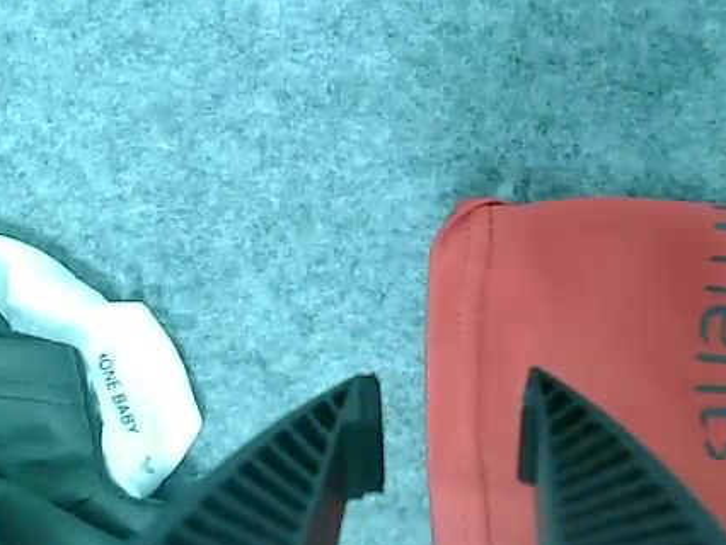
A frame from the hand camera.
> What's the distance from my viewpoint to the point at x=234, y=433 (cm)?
23.7
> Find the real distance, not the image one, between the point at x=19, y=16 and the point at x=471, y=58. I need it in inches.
5.3
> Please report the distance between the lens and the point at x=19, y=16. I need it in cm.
23.7
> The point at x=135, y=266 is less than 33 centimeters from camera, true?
Yes
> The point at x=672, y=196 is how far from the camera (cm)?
21.5
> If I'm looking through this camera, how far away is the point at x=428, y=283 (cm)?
22.4
